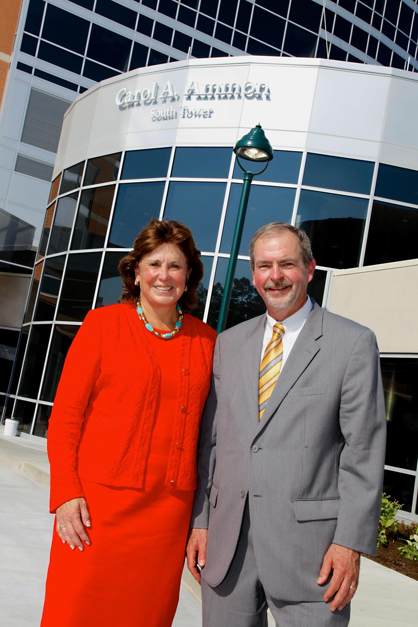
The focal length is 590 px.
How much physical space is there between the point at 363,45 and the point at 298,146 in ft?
68.9

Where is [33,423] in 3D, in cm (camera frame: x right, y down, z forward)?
(-449, 282, 1516)

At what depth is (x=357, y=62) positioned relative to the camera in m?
29.8

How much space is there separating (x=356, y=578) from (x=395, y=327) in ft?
26.8

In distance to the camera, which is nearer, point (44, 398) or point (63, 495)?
point (63, 495)

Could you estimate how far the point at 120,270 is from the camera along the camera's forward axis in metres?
3.08

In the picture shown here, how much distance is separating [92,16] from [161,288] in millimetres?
26179

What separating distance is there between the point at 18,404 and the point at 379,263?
10016 mm

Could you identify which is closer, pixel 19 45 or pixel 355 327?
pixel 355 327

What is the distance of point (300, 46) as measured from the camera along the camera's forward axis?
27734 millimetres

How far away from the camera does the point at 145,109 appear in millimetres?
14016

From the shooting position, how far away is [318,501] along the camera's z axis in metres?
2.41

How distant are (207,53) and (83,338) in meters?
27.0

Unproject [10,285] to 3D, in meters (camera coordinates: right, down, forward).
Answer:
(-7.08, -0.99, 21.08)

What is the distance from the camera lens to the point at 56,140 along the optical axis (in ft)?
87.3

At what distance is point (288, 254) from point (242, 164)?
1001 cm

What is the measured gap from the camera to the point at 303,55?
27734 mm

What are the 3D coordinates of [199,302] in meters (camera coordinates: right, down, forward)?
(-0.20, -0.23, 12.37)

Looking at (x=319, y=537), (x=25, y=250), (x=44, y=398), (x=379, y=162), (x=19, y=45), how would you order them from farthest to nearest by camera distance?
(x=19, y=45) → (x=25, y=250) → (x=44, y=398) → (x=379, y=162) → (x=319, y=537)

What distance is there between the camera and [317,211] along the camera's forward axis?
12414mm

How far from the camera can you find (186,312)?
10.5ft

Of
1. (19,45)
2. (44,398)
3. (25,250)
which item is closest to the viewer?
(44,398)

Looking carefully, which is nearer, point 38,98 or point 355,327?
point 355,327
